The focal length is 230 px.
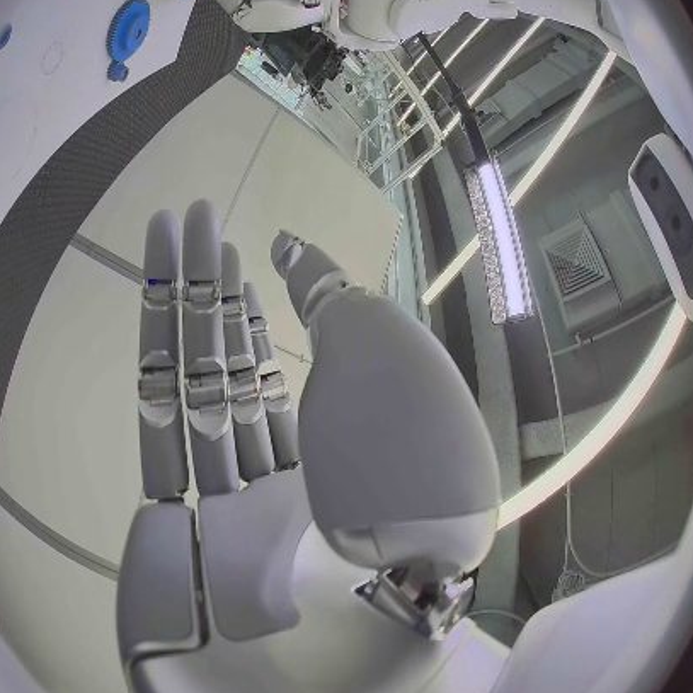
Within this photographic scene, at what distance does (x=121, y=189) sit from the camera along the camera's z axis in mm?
761

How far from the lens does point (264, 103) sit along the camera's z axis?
1.048 metres

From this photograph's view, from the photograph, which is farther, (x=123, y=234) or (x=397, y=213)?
(x=397, y=213)

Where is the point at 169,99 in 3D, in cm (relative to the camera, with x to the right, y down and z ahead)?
(-32.8, -38.5, 25.3)

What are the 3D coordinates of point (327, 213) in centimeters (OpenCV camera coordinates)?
(-11.0, -69.0, 139.8)

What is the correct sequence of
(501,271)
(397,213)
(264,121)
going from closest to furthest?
(501,271) → (264,121) → (397,213)

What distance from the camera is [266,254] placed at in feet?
4.141

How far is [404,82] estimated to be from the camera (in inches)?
39.96

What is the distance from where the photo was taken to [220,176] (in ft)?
3.408

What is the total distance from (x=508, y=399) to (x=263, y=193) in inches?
96.17

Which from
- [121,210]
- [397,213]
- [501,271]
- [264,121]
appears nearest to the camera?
[501,271]

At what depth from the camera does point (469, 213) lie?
7.834ft

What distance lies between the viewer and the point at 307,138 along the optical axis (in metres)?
1.218

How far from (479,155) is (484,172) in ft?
0.162

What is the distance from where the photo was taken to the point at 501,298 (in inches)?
20.49

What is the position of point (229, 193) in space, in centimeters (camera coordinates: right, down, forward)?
(-65.5, -70.4, 108.5)

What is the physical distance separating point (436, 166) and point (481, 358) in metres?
2.319

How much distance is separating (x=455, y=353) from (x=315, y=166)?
6.779 feet

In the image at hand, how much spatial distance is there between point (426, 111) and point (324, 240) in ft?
3.181

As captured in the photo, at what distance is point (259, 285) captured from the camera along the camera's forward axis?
1.279 metres

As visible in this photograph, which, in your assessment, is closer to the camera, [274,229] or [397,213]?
[274,229]

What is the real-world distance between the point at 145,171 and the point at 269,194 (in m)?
0.764

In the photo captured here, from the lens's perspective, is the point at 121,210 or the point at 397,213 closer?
the point at 121,210
